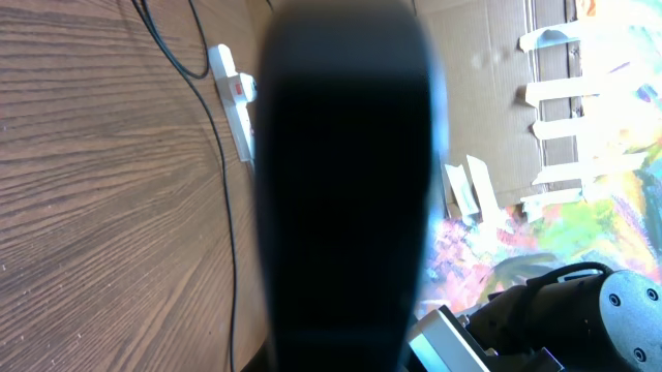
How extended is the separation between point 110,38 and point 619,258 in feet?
4.786

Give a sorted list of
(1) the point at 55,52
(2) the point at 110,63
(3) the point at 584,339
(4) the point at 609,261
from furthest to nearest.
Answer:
(4) the point at 609,261 > (2) the point at 110,63 > (1) the point at 55,52 > (3) the point at 584,339

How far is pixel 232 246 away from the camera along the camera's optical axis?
505 millimetres

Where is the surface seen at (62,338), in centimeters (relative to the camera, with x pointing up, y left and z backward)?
(-10.1, 17.9, -22.1)

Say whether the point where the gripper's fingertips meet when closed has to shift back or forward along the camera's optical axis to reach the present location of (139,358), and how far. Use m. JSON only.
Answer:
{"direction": "back", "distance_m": 0.038}

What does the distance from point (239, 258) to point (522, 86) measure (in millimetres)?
914

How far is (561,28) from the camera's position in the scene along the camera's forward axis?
2.980ft

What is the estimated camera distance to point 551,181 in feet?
3.416

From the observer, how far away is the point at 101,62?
31.2 centimetres

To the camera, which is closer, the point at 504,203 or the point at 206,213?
the point at 206,213

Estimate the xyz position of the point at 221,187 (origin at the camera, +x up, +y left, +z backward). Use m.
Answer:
(-0.001, 0.168, -0.514)

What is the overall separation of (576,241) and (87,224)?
130.3 cm

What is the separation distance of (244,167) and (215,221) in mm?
178

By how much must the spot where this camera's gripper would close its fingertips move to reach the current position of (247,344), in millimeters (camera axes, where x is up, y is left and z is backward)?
(-195, 121, -388)

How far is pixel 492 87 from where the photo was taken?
96.5 cm

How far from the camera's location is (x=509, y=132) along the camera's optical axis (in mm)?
1003

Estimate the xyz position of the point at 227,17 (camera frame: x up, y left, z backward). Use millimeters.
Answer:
(365, 225, -718)

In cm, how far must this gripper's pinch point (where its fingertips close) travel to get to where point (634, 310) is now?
19.3

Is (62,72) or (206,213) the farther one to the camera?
(206,213)

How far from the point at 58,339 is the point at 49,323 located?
0.013 m

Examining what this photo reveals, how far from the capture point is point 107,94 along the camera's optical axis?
309mm

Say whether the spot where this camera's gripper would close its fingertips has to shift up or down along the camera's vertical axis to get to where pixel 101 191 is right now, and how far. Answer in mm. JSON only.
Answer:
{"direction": "up", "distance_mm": 30}

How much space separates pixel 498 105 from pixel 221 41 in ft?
2.550

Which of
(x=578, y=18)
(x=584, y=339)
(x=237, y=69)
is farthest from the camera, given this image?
(x=578, y=18)

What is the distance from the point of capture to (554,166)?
1.027 m

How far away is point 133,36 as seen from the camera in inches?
14.56

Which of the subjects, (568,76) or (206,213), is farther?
(568,76)
